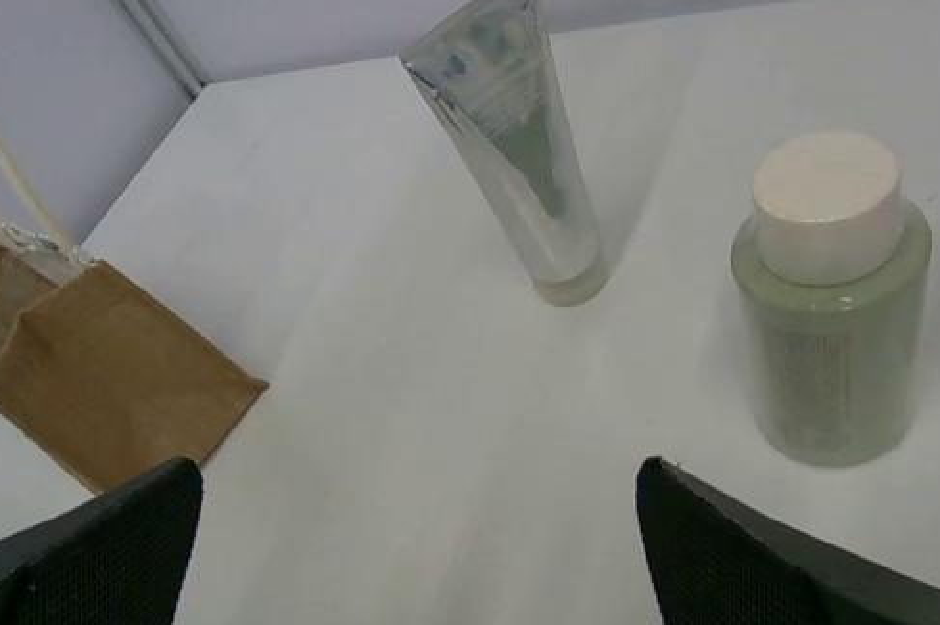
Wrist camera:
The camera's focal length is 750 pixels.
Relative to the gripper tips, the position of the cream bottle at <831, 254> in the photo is higher.
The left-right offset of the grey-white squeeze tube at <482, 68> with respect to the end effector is 2.9 centimetres to the right.
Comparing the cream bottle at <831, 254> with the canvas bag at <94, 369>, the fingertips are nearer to the cream bottle.
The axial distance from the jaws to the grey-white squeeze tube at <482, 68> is 26.5 centimetres.
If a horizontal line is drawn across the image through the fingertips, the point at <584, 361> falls above it.
